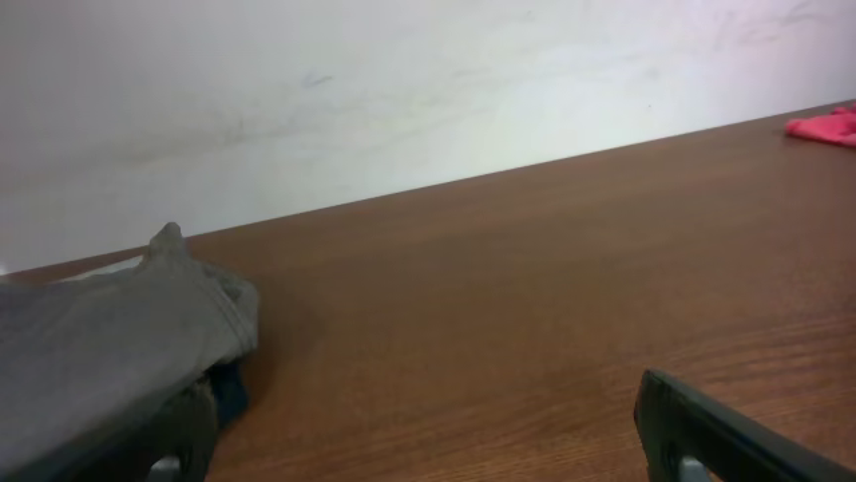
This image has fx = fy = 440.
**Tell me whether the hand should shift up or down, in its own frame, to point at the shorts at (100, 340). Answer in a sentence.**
In the gripper frame, pointing straight at the shorts at (100, 340) requires the gripper to move down.

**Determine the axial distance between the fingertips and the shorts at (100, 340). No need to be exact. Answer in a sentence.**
To be level with the shorts at (100, 340), the gripper must still advance 6 in.

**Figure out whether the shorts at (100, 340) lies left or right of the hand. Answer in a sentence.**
To reach the shorts at (100, 340), the hand has to go left.

